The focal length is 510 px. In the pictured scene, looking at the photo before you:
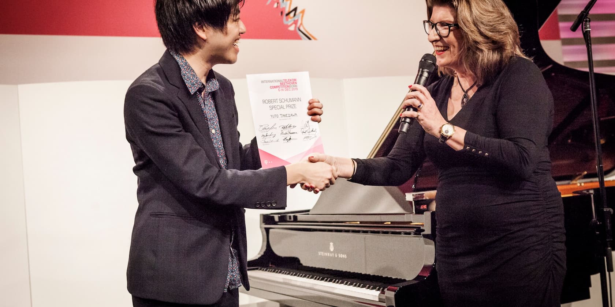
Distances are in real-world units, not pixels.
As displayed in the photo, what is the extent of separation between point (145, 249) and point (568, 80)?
2.84 meters

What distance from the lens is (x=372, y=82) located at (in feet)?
14.7

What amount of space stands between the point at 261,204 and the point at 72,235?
2.56 m

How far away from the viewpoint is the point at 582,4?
4.98 meters

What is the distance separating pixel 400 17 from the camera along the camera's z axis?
4.49 meters

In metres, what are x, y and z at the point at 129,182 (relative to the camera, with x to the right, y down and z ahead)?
(-1.30, 0.22, 3.71)

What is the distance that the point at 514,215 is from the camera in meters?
1.61

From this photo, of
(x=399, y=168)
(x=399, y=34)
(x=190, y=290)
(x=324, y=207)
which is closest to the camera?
(x=190, y=290)

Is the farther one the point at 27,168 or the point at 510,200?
the point at 27,168

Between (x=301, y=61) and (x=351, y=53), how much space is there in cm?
48

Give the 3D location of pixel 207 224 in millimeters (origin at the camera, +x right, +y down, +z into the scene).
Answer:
(-290, 206, 1458)

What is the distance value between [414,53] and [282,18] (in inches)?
50.8

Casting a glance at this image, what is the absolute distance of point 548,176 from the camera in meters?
1.69

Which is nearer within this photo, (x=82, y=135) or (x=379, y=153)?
(x=379, y=153)

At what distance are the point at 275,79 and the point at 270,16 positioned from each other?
2.46m

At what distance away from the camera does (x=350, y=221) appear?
2604 millimetres

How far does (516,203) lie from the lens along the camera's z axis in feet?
5.28

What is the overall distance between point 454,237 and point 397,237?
1.97ft

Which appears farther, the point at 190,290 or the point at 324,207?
the point at 324,207

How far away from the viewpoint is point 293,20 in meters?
4.12

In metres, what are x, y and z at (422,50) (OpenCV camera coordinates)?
(1.05, -0.94, 4.61)

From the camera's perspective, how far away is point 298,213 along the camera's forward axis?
3131 millimetres

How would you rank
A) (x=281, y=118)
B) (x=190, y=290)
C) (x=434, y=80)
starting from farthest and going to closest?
(x=434, y=80), (x=281, y=118), (x=190, y=290)
